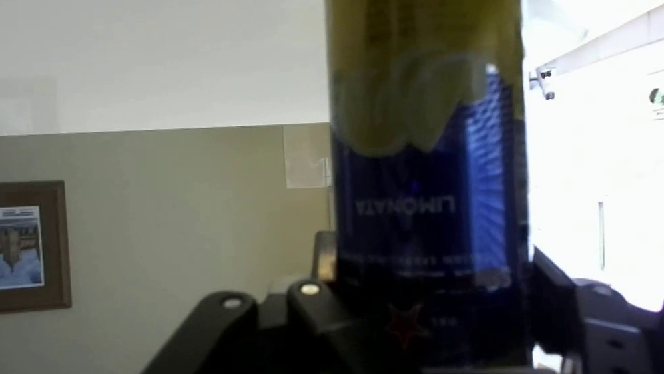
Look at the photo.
Is there a yellow can in this image? Write 1 for yes and 0 for no.
1
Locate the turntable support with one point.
I can't tell, because I don't see any turntable support.
